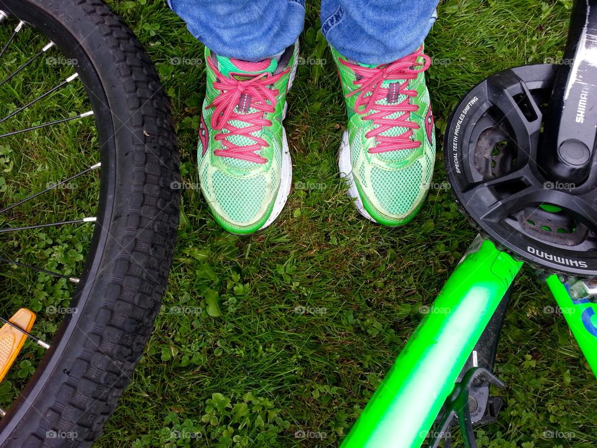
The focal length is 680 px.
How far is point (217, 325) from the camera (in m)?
0.809
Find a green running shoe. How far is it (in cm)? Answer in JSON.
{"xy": [245, 140], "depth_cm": 76.9}
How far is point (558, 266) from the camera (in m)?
0.605
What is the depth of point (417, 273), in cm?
83.0
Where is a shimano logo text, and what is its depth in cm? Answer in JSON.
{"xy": [556, 258], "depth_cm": 61.0}
